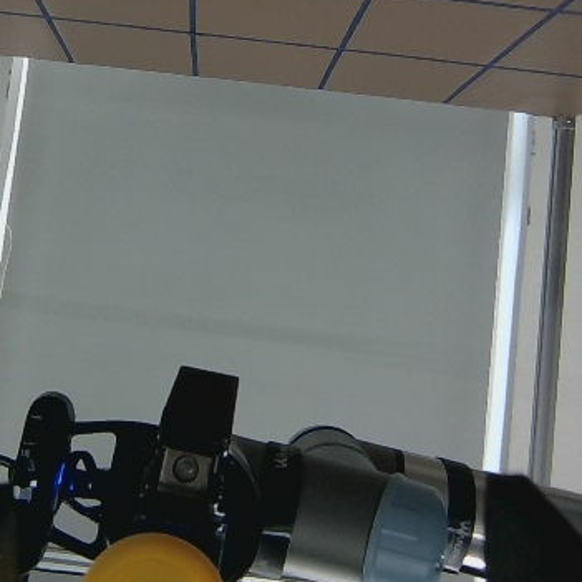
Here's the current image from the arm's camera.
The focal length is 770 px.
For the fingertips to meet the cap seen at column 150, row 574, what sideways, vertical and forward/back shift is required? In centimeters, please. Positive means right and up and forward. (-3.0, -10.8, +15.4)
